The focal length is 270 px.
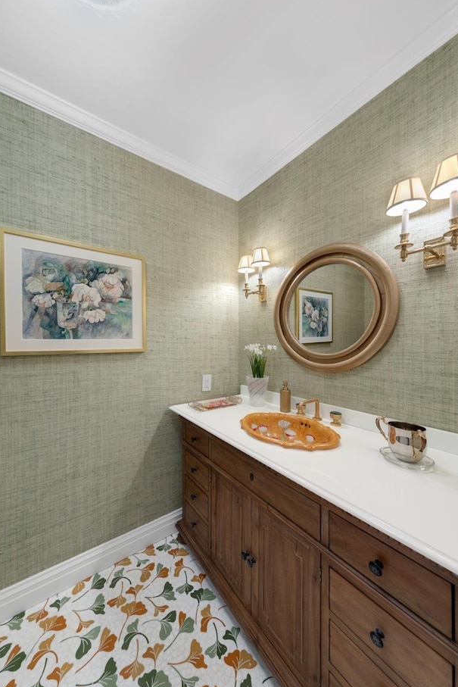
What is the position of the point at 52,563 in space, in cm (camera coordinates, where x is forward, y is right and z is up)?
(149, -98, -122)

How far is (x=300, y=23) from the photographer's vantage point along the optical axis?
1135 mm

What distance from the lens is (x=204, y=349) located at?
6.84 ft

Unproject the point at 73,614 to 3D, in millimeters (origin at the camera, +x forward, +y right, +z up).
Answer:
(1375, -793, -1384)

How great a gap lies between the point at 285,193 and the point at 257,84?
2.00 ft

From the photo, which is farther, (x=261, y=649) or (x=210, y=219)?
(x=210, y=219)

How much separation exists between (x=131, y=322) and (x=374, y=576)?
1620mm

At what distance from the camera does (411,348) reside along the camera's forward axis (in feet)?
4.11

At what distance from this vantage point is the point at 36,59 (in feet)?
4.16

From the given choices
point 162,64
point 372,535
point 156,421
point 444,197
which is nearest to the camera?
point 372,535

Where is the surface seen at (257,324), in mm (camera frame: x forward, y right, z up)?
(2090, 222, 147)

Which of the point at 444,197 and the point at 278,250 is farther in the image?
the point at 278,250

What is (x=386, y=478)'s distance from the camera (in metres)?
0.94

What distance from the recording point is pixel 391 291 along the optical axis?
129 centimetres

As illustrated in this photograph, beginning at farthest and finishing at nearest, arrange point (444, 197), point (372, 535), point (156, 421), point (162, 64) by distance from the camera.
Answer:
point (156, 421)
point (162, 64)
point (444, 197)
point (372, 535)

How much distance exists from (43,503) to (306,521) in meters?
1.39

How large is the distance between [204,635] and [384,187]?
7.60 feet

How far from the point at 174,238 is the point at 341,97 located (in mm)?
1242

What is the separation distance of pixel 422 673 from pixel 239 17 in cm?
224

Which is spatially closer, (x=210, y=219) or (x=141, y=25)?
(x=141, y=25)

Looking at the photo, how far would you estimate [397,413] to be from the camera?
1.30 m

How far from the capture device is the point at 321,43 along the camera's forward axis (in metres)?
1.21

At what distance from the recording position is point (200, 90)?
142cm
